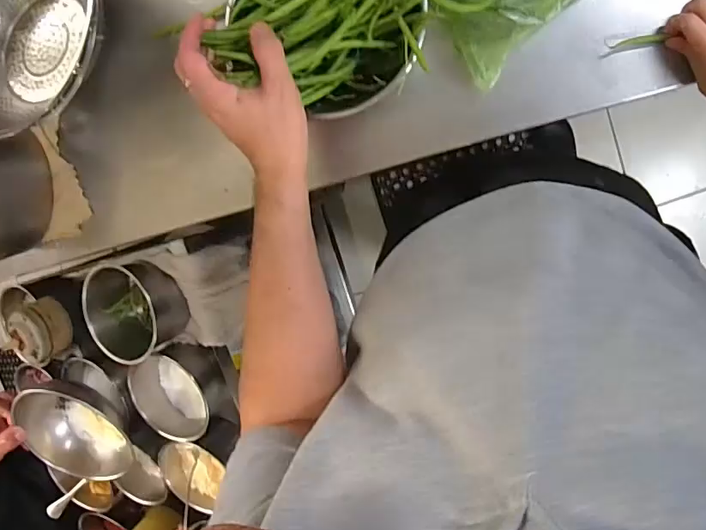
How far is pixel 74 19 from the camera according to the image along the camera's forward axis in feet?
1.64

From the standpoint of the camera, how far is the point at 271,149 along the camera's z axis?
384 mm

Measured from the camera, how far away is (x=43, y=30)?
501 mm

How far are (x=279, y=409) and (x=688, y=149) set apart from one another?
1241mm

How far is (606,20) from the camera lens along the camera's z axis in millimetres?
400

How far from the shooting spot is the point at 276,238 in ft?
1.32

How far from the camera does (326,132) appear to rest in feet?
1.67

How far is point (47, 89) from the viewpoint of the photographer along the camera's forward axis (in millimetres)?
509

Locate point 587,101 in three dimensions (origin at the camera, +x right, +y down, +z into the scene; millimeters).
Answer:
(216, -147, 434)

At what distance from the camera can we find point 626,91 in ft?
1.38

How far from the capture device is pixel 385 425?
290 millimetres

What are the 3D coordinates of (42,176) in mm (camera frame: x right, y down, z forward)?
(-385, -90, 561)

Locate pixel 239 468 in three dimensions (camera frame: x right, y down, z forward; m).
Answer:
(-0.080, 0.142, 0.341)

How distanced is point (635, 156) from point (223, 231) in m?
1.05
